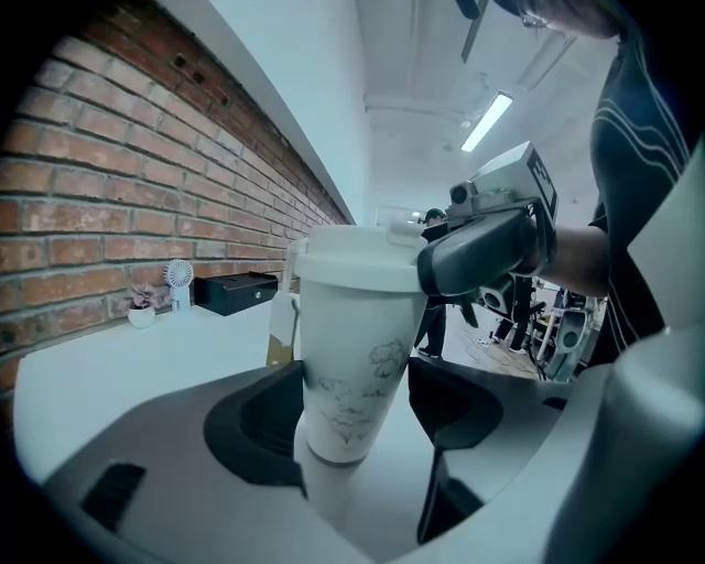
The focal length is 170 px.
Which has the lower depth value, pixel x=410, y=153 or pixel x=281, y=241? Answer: Pixel x=281, y=241.
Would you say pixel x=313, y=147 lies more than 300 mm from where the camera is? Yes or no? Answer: Yes.
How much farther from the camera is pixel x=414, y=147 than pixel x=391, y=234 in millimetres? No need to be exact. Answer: ~2308 mm.
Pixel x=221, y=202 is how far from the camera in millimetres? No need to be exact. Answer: ~411 mm.
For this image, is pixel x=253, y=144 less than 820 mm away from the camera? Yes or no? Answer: Yes.
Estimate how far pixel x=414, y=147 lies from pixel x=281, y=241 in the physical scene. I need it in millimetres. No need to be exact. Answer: ~3047 mm.
